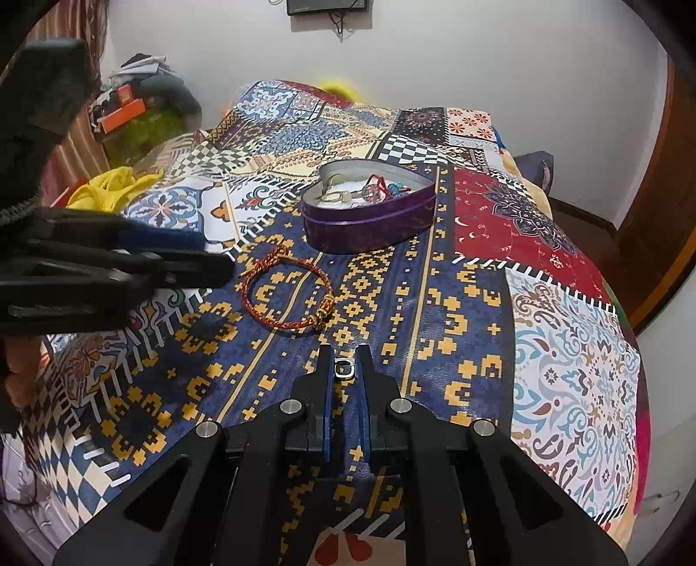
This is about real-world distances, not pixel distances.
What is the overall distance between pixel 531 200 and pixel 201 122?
6.097 ft

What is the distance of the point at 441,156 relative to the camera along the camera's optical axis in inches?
11.74

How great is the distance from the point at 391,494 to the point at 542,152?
1514 millimetres

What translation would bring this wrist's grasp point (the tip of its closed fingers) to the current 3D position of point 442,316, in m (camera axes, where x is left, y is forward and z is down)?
(-0.051, 0.000, -0.022)

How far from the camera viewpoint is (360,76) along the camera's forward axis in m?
1.047

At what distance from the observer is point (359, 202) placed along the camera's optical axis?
18.3 cm

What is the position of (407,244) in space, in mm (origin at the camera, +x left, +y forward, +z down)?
(-48, 182, -30)

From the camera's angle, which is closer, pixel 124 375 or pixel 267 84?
pixel 124 375

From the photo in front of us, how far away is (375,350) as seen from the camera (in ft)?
0.412

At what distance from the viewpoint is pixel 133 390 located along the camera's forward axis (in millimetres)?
103

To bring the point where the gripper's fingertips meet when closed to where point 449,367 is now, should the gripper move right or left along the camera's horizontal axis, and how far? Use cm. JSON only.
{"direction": "right", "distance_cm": 4.9}

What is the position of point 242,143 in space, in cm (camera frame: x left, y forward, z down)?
(19.9, 46.8, -29.6)

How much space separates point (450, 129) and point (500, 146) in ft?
0.444

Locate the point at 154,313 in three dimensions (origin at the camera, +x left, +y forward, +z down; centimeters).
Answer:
(11.4, 13.6, 1.5)

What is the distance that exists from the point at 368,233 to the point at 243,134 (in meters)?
0.489

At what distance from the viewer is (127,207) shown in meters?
0.195

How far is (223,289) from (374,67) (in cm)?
139.4

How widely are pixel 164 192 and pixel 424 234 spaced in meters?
0.252

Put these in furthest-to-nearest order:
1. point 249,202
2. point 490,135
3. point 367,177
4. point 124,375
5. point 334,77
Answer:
point 334,77 > point 490,135 > point 249,202 > point 367,177 > point 124,375

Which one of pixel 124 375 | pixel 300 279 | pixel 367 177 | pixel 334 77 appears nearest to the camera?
pixel 124 375

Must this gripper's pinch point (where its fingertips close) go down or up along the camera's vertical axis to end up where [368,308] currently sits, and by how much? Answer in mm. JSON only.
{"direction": "up", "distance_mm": 26}

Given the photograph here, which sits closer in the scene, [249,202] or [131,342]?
[131,342]

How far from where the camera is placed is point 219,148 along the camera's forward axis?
462 mm

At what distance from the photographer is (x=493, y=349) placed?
0.366 feet

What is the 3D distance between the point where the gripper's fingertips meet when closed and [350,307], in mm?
32

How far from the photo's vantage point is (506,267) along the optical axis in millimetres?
150
